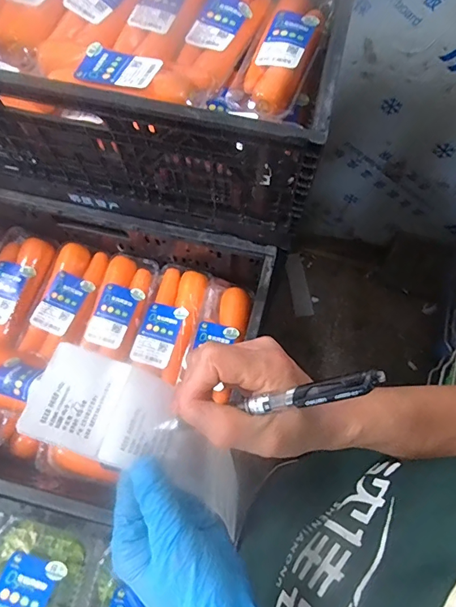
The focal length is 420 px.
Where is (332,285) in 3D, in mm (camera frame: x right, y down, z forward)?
(370, -64, 1471)

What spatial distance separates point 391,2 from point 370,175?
45.6cm

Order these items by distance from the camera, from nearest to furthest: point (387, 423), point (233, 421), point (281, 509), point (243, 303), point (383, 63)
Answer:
point (233, 421) → point (387, 423) → point (281, 509) → point (243, 303) → point (383, 63)

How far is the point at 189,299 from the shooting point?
679mm

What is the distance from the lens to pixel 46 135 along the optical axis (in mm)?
510

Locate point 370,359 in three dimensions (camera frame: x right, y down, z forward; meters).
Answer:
(0.475, 0.187, 1.386)

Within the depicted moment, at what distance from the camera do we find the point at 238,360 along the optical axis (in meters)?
0.25

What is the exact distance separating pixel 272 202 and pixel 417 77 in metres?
0.59

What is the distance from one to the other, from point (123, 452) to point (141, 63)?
0.45m

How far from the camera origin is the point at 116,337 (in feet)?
2.16

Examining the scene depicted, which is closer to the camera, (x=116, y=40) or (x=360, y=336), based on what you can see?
(x=116, y=40)

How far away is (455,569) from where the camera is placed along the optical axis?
0.23m

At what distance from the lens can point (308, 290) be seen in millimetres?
1464

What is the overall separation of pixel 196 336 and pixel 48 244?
0.30 metres

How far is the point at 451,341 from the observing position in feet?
3.36

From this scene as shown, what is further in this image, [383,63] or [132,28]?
[383,63]

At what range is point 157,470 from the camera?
0.27 meters

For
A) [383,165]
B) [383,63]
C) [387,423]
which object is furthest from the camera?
[383,165]

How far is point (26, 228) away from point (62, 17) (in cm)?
32.6

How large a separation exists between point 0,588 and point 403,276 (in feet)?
4.43

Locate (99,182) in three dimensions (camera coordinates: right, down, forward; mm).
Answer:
(-178, -169, 577)

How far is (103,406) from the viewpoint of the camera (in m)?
0.28

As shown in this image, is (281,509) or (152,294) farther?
(152,294)
